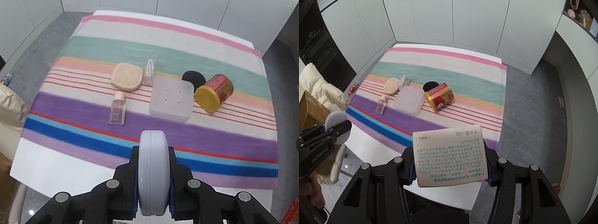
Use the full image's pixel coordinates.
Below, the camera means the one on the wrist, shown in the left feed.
If I'm looking through this camera, how far away is the beige puff seen at (x=126, y=73)? Reply in plain English.
Its depth is about 0.334 m.
Does the translucent square box seen at (x=171, y=100) surpass 0.05 m in width? Write 1 for yes and 0 for no.
1
Say the depth of the translucent square box seen at (x=171, y=100). Reply in plain English.
The depth is 0.303 m.
